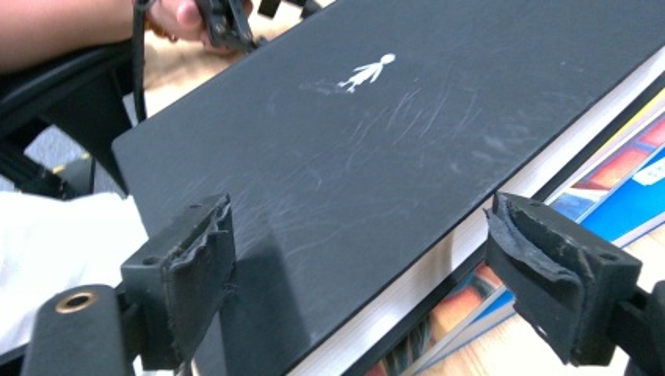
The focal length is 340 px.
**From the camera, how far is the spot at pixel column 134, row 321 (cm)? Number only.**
5.7

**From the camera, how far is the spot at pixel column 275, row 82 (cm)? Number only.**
16.6

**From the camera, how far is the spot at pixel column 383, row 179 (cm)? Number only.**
10.2

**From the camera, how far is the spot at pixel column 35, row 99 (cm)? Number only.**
38.5

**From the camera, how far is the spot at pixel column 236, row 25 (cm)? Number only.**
28.9

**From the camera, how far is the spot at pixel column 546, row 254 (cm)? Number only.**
6.9

